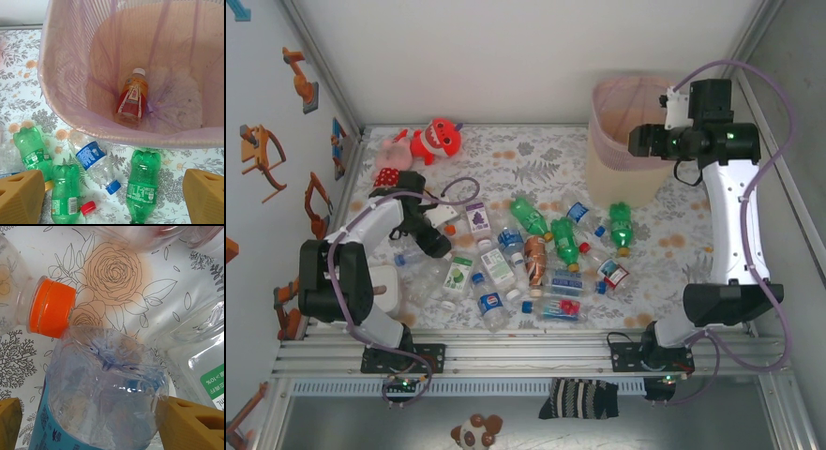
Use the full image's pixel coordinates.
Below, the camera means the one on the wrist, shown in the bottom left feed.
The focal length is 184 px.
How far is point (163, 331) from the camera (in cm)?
13.8
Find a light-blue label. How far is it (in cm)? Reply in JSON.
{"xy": [59, 434], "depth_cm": 7.2}
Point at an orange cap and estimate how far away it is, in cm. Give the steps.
Position in the image: (51, 307)
Endpoints: (44, 335), (58, 282)
Size in pixels = sqrt((58 - 44)^2 + (335 - 282)^2) = 55 px
Actual size: about 3.0 cm
Distance from the camera = focal length * actual size / size in pixels = 184 * 3.0 / 55 = 10.0 cm
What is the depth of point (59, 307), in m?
0.09
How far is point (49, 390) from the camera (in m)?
0.08
